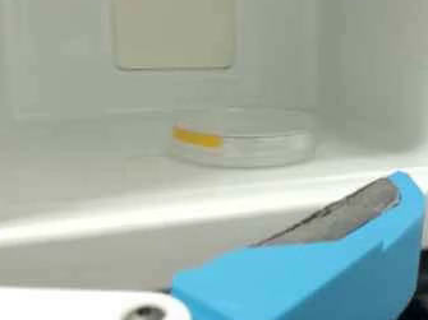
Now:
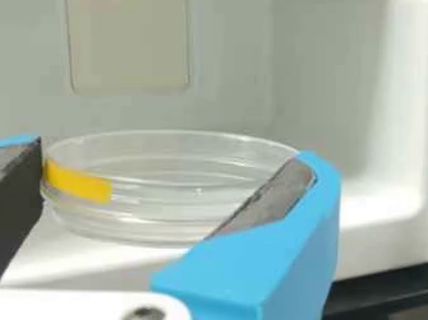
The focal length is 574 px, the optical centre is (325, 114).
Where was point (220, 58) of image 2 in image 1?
[263, 32]
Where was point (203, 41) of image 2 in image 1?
[246, 13]
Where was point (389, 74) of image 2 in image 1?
out of view
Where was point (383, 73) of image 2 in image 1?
out of view
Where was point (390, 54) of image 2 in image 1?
out of view
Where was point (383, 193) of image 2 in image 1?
out of view
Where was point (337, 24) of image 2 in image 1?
out of view
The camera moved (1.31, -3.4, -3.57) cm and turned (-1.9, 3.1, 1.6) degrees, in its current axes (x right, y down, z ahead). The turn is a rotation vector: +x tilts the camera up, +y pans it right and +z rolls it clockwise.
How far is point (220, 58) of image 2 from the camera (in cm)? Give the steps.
Match in image 1: (263, 32)
Lens distortion: small
Corrected for the turn = (263, 32) rotated by (1.9, -3.1, -1.6) degrees = (228, 14)
Disparity in y = 14 - 58 = -44 px
Pixels from centre = 14 - 114 = -100 px
Depth = (focal length * move down - pixels from centre * move ahead) / disparity = (574 * (-3.4) - (-100) * (-3.57)) / (-44) = (-1951.6 - 357) / (-44) = -2308.6 / (-44) = 52.5 cm
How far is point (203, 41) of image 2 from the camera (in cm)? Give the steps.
Match in image 1: (246, 13)
Lens distortion: small
Corrected for the turn = (246, 13) rotated by (1.9, -3.1, -1.6) degrees = (210, -5)
Disparity in y = -5 - 41 = -46 px
Pixels from centre = -5 - 114 = -119 px
Depth = (focal length * move down - pixels from centre * move ahead) / disparity = (574 * (-3.4) - (-119) * (-3.57)) / (-46) = (-1951.6 - 424.83) / (-46) = -2376.43 / (-46) = 51.7 cm
